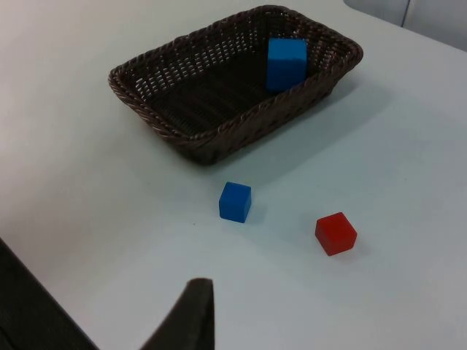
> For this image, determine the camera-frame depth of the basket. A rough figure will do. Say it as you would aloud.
Sixty-one centimetres
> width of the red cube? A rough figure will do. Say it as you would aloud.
Three centimetres
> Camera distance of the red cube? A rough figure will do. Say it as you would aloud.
Forty-three centimetres
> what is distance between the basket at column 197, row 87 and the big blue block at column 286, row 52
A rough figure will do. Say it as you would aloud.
Thirteen centimetres
